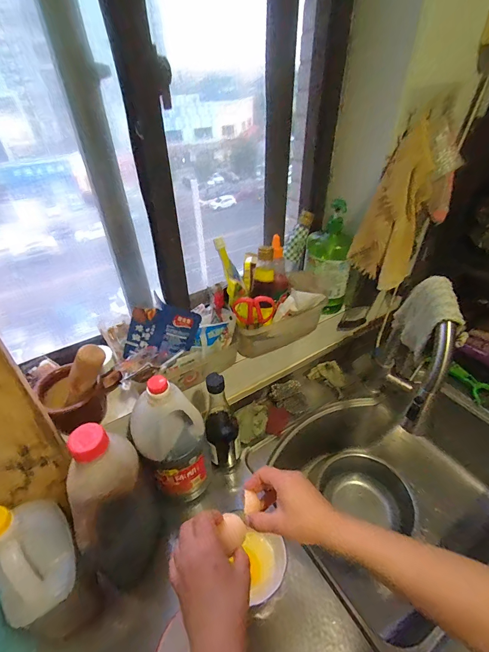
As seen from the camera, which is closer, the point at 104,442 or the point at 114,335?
the point at 104,442

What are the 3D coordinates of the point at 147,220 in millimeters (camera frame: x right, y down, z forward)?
(-182, -197, 592)

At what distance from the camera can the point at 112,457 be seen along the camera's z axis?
17.15 inches

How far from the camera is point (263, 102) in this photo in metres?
0.644

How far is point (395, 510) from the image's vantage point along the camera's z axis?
77.6 centimetres

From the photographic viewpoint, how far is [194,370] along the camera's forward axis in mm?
603

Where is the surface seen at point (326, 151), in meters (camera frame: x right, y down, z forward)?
(0.185, -0.393, 0.714)

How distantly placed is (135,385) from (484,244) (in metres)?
0.819

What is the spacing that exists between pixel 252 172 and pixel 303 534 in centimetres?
69.6

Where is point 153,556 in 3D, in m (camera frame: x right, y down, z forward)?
(-0.156, 0.395, 0.543)

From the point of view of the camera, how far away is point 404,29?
528 millimetres

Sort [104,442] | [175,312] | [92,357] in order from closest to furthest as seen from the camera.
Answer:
[104,442], [92,357], [175,312]

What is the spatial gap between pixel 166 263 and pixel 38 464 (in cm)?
40.2

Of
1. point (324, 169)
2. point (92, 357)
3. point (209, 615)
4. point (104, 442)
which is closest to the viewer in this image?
point (209, 615)

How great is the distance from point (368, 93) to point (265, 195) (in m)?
0.276

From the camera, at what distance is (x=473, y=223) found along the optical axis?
0.725 metres

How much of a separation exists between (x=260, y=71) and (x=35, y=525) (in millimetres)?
850

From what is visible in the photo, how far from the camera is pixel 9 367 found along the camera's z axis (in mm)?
389

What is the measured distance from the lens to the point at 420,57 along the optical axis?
0.760 metres

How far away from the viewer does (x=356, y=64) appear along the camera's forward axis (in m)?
0.619

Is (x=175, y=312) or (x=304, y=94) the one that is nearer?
(x=175, y=312)

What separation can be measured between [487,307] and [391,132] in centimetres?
60.3

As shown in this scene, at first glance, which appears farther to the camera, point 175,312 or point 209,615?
point 175,312
